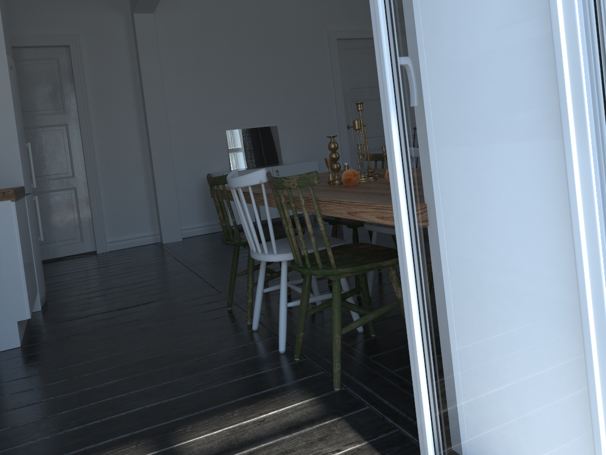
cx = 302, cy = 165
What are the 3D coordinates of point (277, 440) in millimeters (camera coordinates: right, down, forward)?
(-82, 875, 1660)

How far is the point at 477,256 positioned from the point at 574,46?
49.6 ft

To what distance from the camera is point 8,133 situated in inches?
141

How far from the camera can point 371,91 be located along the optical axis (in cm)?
750

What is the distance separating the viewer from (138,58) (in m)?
5.97

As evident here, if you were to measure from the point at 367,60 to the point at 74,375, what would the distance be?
5.99 metres

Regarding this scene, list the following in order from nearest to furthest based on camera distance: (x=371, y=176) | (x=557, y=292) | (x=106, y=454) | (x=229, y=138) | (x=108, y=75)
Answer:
(x=106, y=454), (x=371, y=176), (x=108, y=75), (x=229, y=138), (x=557, y=292)

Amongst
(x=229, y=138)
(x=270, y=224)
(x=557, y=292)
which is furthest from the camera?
(x=557, y=292)

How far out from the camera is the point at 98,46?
234 inches

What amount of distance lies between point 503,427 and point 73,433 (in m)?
14.0

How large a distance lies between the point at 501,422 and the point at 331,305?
13.4 m

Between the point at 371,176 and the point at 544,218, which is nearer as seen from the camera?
the point at 371,176

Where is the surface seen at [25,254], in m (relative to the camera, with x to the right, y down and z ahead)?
(-1.66, 0.53, 3.13)

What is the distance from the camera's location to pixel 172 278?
4160 millimetres

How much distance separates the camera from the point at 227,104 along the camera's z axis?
6560mm

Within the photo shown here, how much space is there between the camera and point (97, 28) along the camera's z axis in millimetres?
5946

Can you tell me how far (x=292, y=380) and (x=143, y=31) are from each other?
4895 millimetres

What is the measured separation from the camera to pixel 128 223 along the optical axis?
19.8 feet

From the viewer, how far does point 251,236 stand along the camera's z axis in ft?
8.24

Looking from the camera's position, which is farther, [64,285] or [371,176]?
[64,285]

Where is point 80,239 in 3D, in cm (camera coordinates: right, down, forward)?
(-252, 84, 589)

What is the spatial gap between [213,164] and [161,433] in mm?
4821

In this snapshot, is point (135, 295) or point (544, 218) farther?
point (544, 218)
